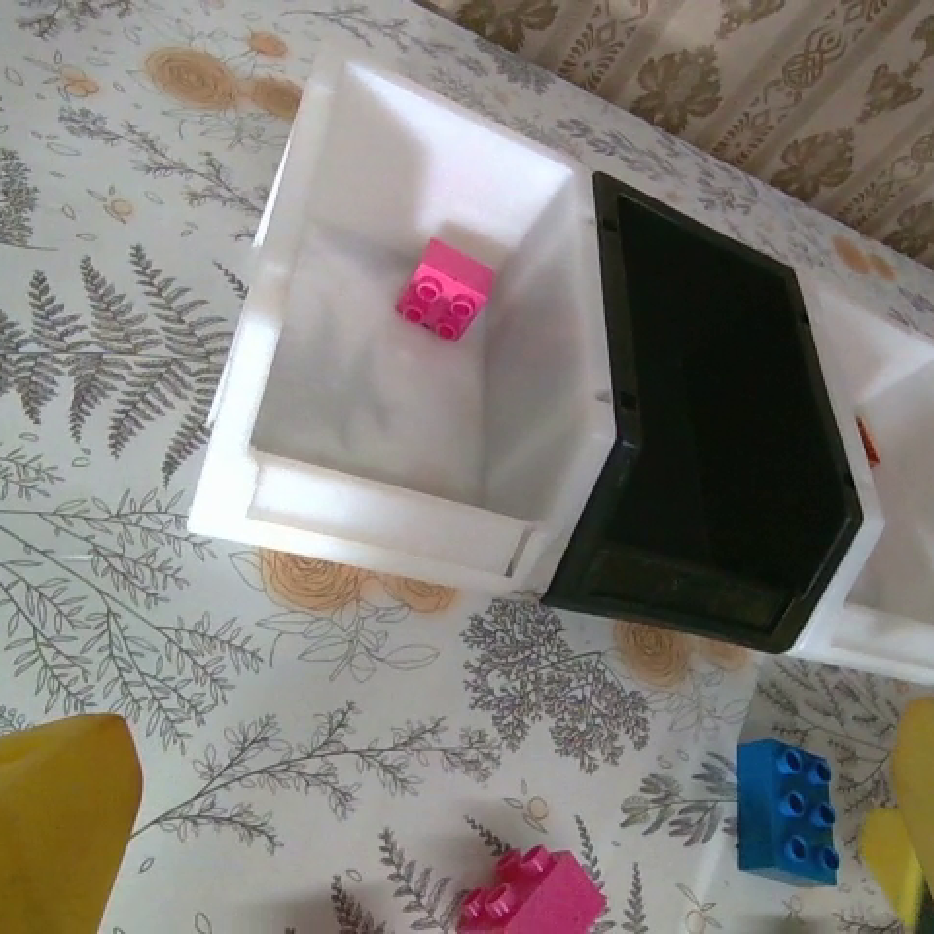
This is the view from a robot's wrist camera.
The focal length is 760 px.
[request] Suppose the picture is mirrored top-to-bottom. Is the blue brick seen at <785, 779> then to the right or left of the pink lego seen at <541, 894>?
(A) left
(B) right
[reply] (B) right
[request] Suppose a pointer is wrongly resting on the blue brick seen at <785, 779> instead of the pink lego seen at <541, 894>. To fix it, should it slide right or left in the picture?
(A) right
(B) left
[reply] (B) left
